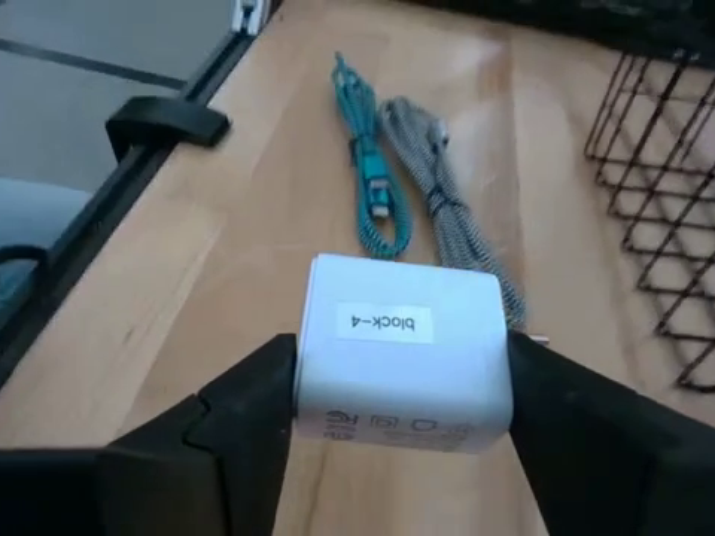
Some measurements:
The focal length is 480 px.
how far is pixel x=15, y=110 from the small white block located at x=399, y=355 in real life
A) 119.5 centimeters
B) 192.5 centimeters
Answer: B) 192.5 centimeters
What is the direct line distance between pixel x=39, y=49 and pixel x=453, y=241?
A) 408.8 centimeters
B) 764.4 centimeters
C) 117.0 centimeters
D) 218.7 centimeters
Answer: D) 218.7 centimeters
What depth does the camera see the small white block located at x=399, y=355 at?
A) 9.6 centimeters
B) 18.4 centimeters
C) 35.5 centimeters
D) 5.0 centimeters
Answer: A) 9.6 centimeters
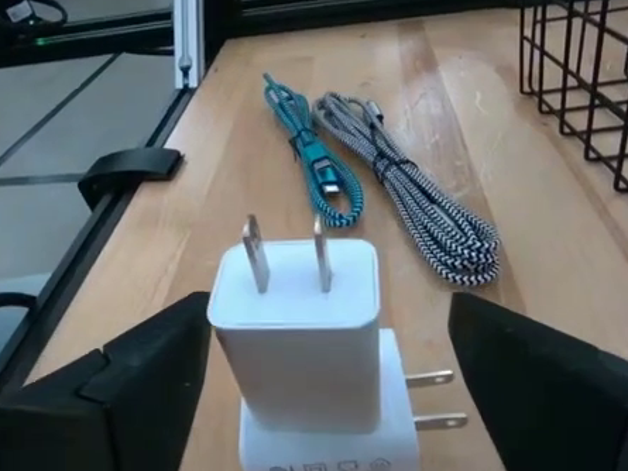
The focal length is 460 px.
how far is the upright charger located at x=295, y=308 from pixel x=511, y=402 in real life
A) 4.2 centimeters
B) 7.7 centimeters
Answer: A) 4.2 centimeters
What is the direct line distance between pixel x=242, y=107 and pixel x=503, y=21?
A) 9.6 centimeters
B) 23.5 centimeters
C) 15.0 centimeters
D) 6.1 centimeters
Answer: B) 23.5 centimeters
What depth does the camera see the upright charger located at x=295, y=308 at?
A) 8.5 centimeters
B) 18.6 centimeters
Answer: A) 8.5 centimeters
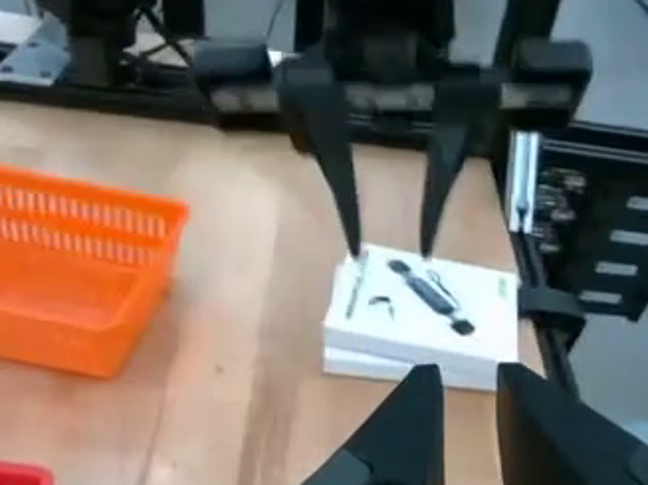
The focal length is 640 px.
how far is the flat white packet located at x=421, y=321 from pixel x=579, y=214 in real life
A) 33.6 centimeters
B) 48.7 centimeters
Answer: A) 33.6 centimeters
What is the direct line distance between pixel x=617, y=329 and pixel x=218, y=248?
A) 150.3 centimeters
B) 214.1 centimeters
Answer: A) 150.3 centimeters
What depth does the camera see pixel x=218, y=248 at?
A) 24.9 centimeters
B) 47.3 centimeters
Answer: B) 47.3 centimeters
